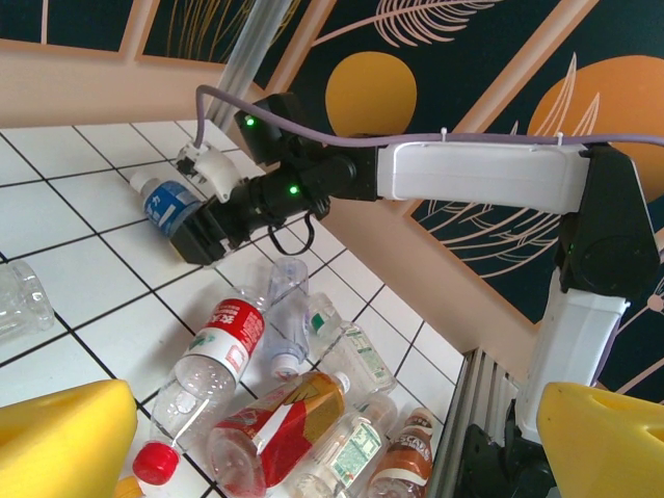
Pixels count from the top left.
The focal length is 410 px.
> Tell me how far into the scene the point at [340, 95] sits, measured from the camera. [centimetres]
78.0 centimetres.
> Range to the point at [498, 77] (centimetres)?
66.3 centimetres.
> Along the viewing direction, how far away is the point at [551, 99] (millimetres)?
643 millimetres.
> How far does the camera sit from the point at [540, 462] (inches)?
17.7 inches.
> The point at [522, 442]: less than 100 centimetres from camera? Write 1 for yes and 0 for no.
1
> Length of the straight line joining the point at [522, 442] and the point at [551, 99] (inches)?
19.9 inches.
